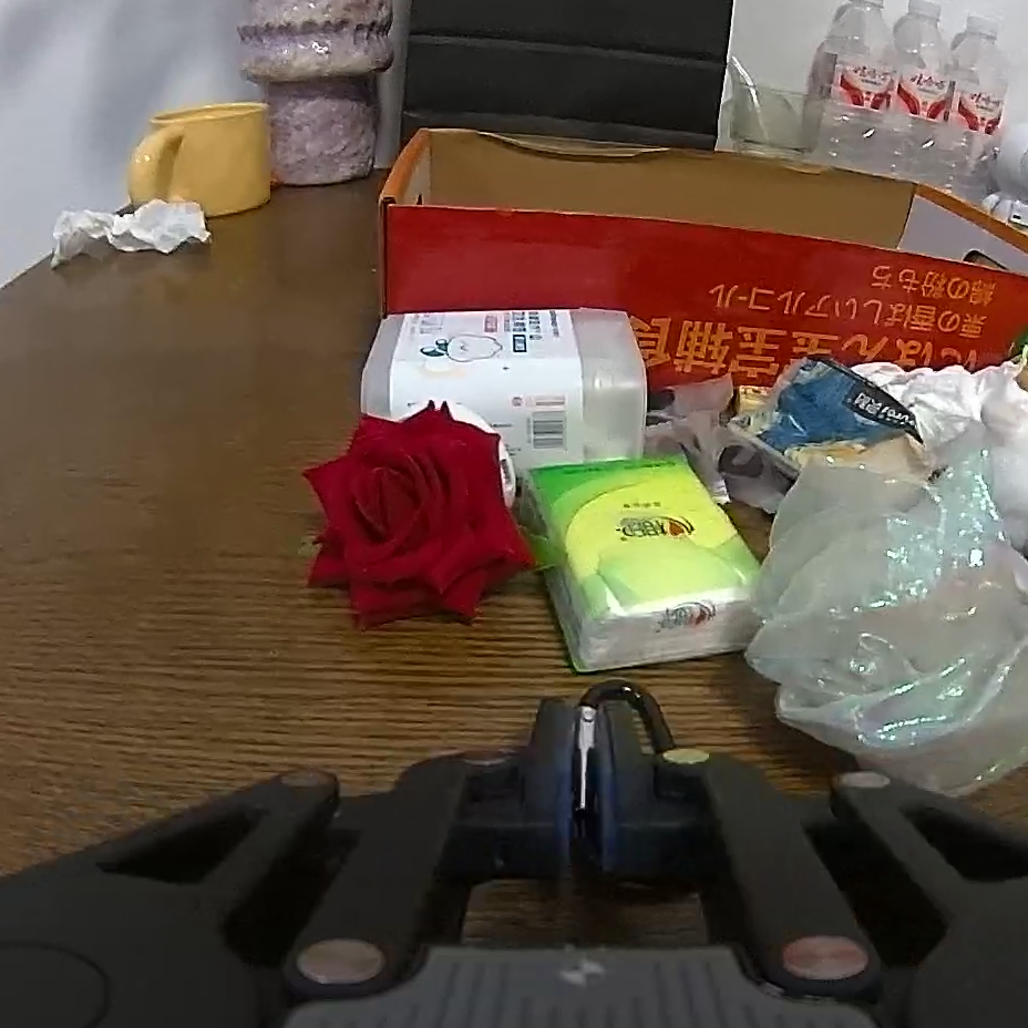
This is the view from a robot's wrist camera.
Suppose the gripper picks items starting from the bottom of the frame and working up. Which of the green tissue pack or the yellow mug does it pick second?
The yellow mug.

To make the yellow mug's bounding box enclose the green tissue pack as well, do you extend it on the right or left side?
Right.

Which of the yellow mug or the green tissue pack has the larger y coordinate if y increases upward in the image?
The yellow mug.

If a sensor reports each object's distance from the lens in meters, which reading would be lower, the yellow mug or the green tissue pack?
The green tissue pack.

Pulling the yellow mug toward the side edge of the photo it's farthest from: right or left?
Right.

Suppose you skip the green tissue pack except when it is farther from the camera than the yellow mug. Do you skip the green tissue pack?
Yes.

